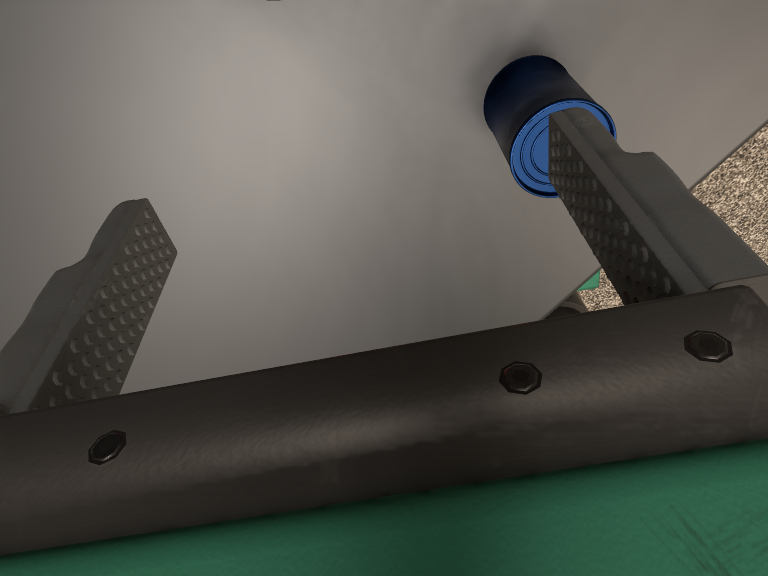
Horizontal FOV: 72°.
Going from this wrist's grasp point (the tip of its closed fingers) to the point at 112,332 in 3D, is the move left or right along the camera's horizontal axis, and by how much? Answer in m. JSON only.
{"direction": "left", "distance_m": 0.052}

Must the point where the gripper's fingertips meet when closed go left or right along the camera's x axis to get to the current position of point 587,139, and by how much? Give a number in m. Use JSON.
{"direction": "right", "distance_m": 0.057}

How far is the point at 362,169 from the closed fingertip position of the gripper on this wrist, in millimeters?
254

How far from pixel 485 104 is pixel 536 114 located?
0.080 m

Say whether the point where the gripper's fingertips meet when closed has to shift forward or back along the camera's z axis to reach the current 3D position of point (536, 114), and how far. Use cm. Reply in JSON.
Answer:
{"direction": "forward", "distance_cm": 14.3}

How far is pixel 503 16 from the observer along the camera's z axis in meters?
0.333

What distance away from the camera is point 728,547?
0.043 m

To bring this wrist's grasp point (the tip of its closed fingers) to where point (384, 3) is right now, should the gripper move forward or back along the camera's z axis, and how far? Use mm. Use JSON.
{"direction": "forward", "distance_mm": 175}

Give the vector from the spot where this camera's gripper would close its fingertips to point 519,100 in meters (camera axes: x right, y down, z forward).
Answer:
(0.090, -0.083, 0.165)

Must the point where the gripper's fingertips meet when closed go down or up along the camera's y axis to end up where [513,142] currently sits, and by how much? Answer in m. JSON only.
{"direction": "up", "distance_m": 0.055}

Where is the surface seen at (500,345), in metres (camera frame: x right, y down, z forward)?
(0.014, 0.007, 0.065)

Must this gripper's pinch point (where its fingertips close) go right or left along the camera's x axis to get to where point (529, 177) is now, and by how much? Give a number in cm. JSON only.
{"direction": "right", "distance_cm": 9.8}

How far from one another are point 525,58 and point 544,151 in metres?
0.079

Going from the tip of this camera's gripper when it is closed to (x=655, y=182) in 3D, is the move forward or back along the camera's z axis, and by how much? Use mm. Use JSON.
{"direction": "back", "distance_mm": 45}

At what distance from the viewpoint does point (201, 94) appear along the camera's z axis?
354 millimetres

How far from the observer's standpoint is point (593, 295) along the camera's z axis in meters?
1.661

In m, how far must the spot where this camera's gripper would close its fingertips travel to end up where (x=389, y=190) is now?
0.263

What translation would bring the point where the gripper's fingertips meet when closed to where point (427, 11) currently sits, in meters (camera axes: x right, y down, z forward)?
(0.037, -0.143, 0.179)

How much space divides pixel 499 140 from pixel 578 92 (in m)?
0.054

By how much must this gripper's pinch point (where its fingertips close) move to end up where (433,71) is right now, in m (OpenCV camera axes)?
(0.043, -0.116, 0.203)
